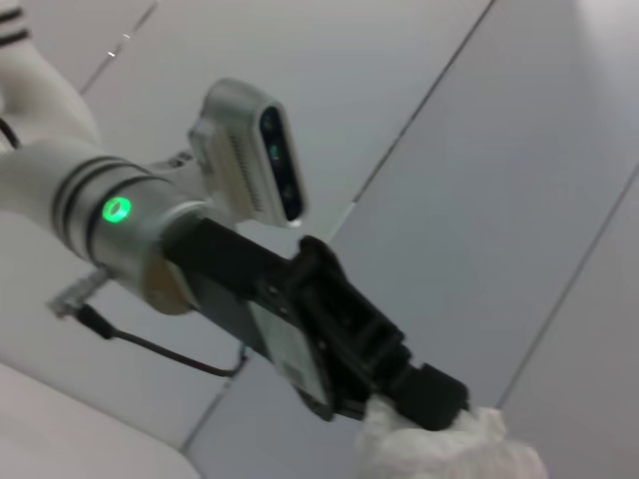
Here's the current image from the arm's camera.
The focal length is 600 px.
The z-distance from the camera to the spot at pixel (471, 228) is 75.9 centimeters.
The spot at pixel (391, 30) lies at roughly 93.2 centimeters from the camera.
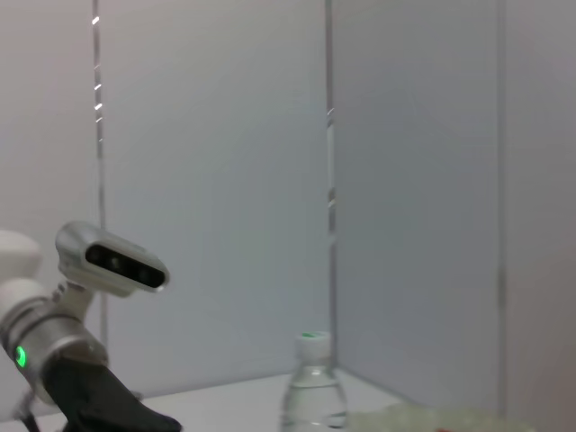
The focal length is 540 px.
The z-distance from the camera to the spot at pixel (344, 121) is 96.6 centimeters.
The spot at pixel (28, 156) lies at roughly 80.4 centimeters from the camera.
